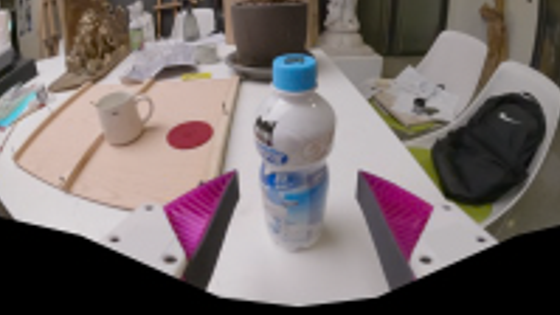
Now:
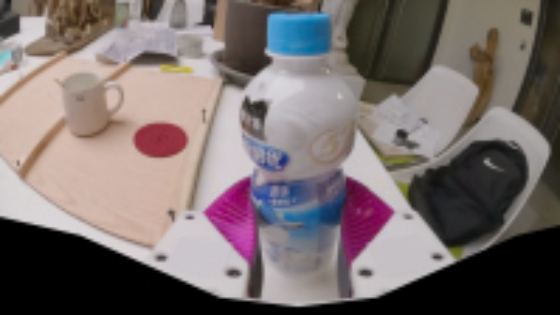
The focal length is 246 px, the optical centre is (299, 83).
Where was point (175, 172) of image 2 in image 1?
[205, 157]
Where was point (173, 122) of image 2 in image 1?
[199, 119]
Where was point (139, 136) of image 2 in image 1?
[171, 135]
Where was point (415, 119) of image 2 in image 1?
[432, 86]
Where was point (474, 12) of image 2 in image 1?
out of view
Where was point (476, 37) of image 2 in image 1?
out of view
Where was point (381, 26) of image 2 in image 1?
[389, 2]
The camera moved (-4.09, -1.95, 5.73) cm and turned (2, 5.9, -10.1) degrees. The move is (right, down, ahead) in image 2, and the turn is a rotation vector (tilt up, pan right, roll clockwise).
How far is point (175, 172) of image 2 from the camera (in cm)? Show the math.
Match in image 1: (205, 157)
Lens distortion: too large to triangulate
Depth ~ 28.4 cm
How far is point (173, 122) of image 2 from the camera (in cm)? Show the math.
Match in image 1: (199, 119)
Lens distortion: too large to triangulate
Depth ~ 38.8 cm
